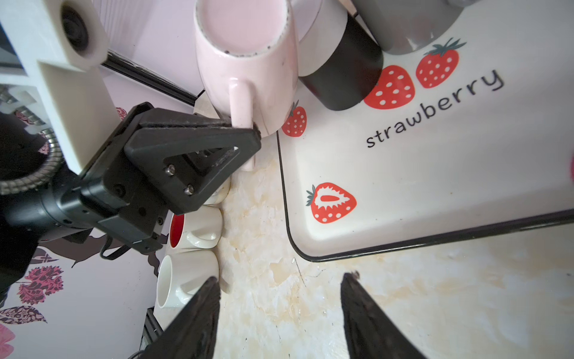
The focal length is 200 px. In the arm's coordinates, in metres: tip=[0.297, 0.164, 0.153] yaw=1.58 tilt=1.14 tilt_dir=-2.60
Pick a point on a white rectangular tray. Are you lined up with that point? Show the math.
White rectangular tray: at (435, 192)
Spot straight below the gripper: (392, 277)
Gap right in the picture ≈ 0.051 m
Gap up in the picture ≈ 0.061 m
Picture right, in the arm's axes = (cos(yaw), sin(yaw)) = (cos(1.58), sin(1.58)) = (-0.009, 1.000)
Picture up, in the arm's axes = (-sin(yaw), cos(yaw)) = (-1.000, -0.009)
Move = gap right × picture right + gap up × picture up = 0.051 × (-0.009, 1.000) + 0.061 × (-1.000, -0.009) = (-0.061, 0.050) m
New position = tip + move = (0.297, 0.164) + (-0.061, 0.050) = (0.236, 0.214) m
Distance to move = √((-0.061)² + 0.050²) = 0.079 m
Lined up (within 0.02 m)? 0.079 ≥ 0.02, so no
